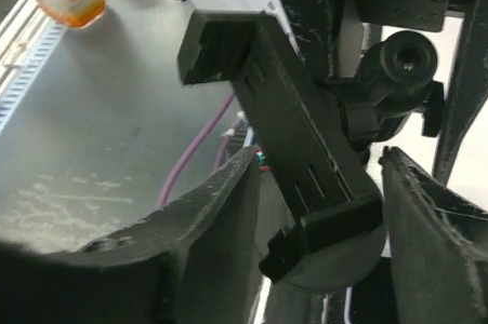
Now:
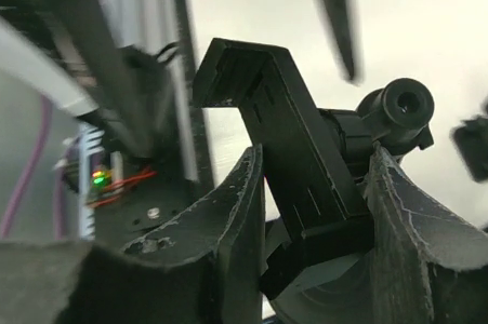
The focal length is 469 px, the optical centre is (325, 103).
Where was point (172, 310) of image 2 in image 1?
on the gripper
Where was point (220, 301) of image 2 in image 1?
on the gripper
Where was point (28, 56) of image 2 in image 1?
hidden
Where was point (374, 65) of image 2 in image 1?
out of view
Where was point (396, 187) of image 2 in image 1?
on the gripper
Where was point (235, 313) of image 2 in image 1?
on the gripper
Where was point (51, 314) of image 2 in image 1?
on the gripper
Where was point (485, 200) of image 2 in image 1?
out of view
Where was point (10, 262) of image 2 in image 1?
on the gripper
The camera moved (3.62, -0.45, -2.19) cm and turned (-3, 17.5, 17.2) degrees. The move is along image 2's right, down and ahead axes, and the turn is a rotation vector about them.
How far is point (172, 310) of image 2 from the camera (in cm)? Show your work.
Same point in image 1: it moves with the camera, so can't triangulate
Depth by eye ≈ 5.4 cm
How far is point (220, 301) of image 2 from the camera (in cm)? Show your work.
Same point in image 1: it moves with the camera, so can't triangulate
Depth by eye ≈ 7.5 cm
